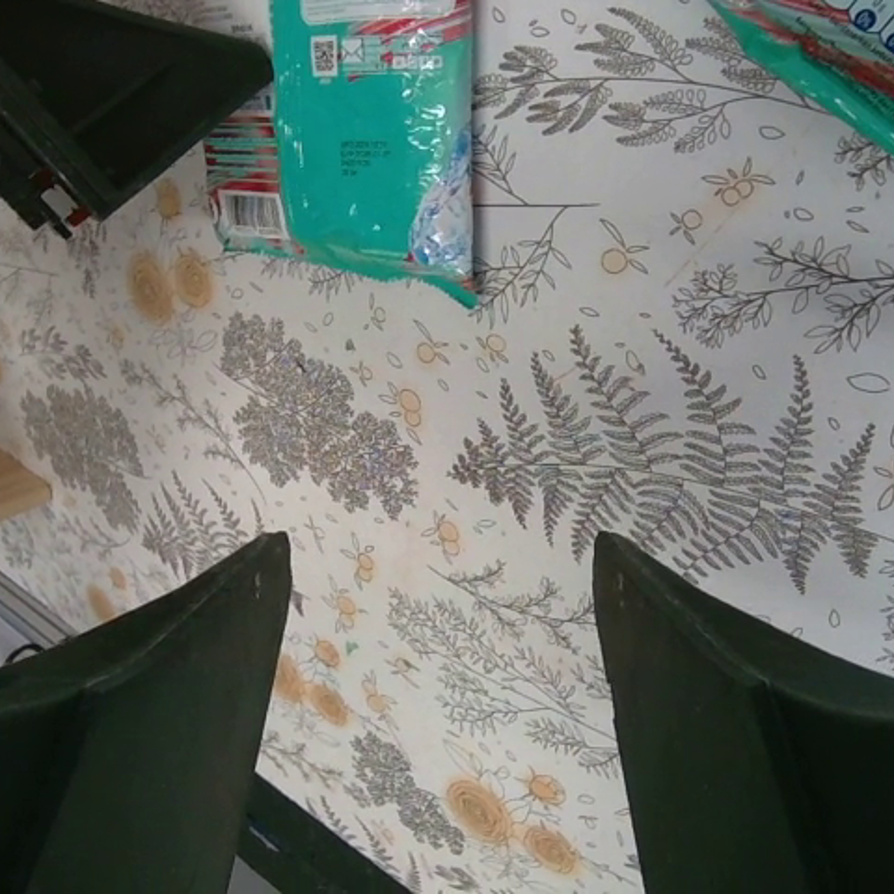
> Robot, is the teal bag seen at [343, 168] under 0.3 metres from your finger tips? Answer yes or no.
Yes.
